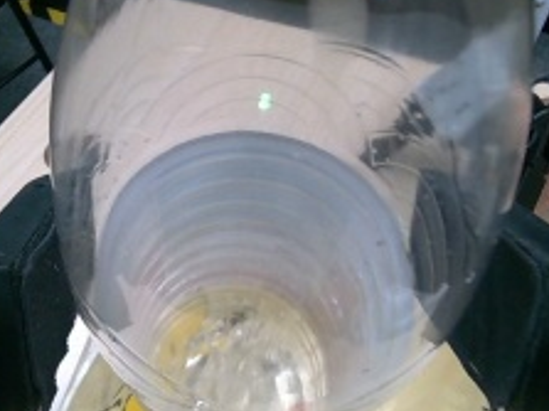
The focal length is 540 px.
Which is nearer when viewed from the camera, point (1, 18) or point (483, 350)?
point (483, 350)

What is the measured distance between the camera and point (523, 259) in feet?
0.261

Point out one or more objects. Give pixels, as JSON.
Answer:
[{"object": "bottle", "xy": [279, 207]}]

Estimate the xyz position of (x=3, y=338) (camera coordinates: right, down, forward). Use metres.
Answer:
(-0.037, 0.018, 0.069)

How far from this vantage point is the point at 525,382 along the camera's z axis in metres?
0.080

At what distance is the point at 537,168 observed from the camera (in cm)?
36.5

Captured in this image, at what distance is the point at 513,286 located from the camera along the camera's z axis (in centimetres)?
8.1

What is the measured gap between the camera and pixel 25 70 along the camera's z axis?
4.584ft

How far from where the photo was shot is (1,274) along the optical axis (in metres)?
0.066

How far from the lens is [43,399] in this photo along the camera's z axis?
0.249 ft

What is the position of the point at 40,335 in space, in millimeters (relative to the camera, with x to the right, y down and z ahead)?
(-34, 19, 74)

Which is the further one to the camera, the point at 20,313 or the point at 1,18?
the point at 1,18

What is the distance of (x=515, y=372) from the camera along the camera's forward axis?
81mm

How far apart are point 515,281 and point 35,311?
0.068 meters

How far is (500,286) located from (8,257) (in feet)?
0.233
